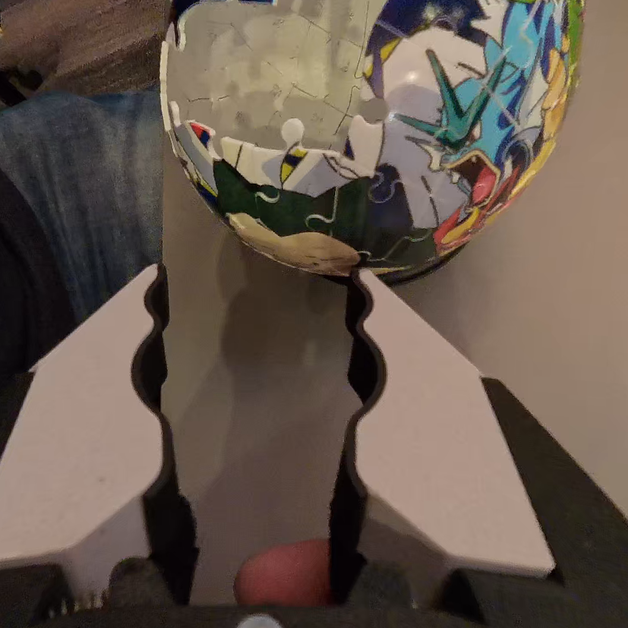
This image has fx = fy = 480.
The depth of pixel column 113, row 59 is 145 centimeters.
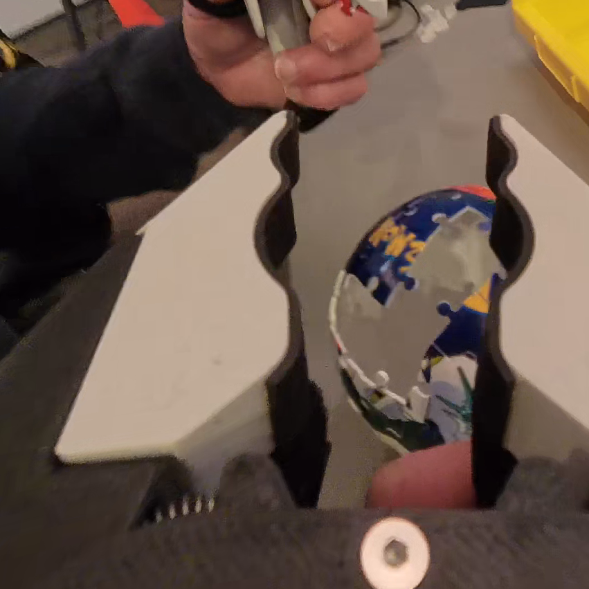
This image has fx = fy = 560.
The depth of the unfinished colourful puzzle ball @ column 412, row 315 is 22 centimeters.
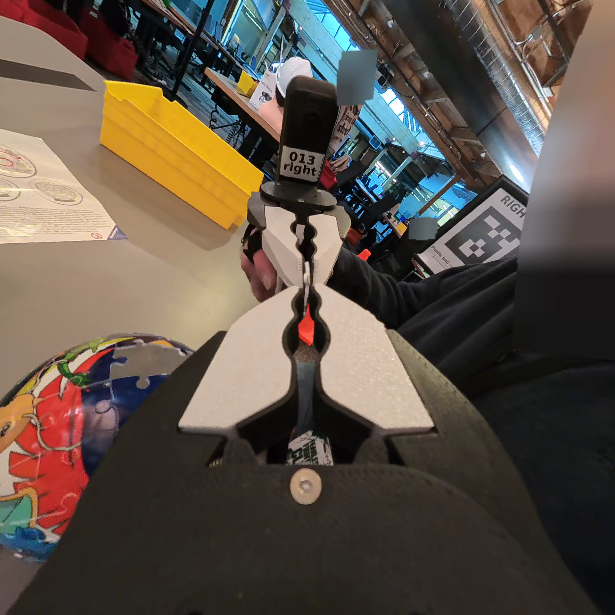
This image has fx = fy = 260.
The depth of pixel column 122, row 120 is 45 centimeters.
